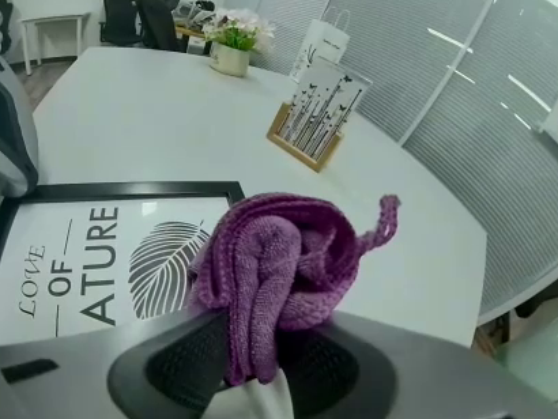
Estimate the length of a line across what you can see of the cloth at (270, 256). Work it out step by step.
Real span: about 6.3 cm
Edges: (222, 219), (334, 306)
Apparent span = sqrt((334 - 222)^2 + (306 - 219)^2) = 142 px
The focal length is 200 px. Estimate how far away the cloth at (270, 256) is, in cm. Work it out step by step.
Distance from the camera = focal length * real span / apparent span = 200 * 6.3 / 142 = 8.9 cm
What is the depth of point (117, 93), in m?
0.277
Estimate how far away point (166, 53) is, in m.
0.553
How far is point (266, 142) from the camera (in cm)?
30.2
